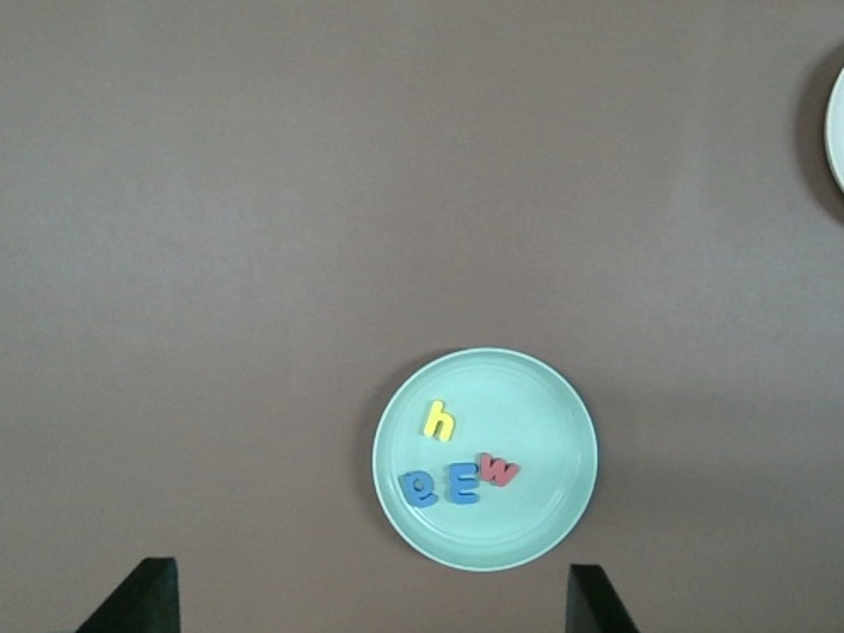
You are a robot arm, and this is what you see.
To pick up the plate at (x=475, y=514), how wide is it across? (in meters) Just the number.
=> 0.198
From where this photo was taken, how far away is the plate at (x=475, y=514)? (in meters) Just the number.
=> 0.603
